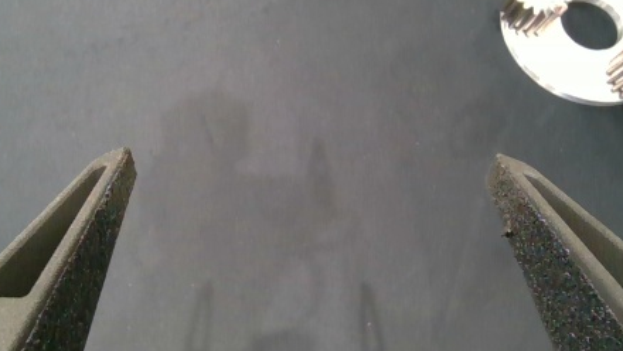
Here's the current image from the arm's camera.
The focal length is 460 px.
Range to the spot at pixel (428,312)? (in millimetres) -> 303 millimetres.
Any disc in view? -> Yes.
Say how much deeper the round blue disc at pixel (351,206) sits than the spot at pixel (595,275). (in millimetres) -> This photo doesn't show any round blue disc.
